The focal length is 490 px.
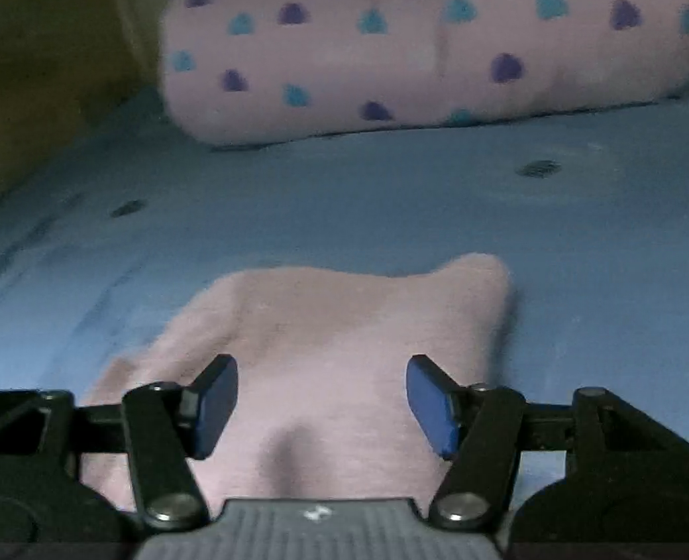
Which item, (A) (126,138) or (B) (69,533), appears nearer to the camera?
(B) (69,533)

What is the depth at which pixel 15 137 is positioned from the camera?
3.139 feet

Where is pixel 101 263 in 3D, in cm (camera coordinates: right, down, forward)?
(-30.2, -1.8, 56.3)

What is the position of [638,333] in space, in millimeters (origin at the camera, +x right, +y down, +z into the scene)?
(183, 35, 266)

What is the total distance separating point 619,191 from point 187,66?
65.2cm

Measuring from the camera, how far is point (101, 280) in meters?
0.52

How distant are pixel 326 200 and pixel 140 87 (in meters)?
1.18

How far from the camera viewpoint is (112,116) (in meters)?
1.28

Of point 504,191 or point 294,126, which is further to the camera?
point 294,126

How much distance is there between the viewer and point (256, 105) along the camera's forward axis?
719mm

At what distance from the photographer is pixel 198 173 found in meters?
0.78

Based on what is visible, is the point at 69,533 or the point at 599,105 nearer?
the point at 69,533

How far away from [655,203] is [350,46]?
0.44m

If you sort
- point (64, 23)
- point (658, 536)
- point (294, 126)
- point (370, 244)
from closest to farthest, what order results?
point (658, 536) → point (370, 244) → point (294, 126) → point (64, 23)

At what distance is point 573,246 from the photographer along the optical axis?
14.21 inches

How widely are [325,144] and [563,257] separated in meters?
0.46

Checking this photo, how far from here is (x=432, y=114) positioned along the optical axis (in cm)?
64.8

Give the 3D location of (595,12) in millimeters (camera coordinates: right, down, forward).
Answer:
(322, -329, 496)

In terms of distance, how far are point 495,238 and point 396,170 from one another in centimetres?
21.2

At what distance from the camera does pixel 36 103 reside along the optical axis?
39.77 inches

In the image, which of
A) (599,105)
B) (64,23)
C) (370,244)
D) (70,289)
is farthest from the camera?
(64,23)

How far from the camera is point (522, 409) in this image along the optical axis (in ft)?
0.29

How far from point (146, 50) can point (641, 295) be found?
1.54 m
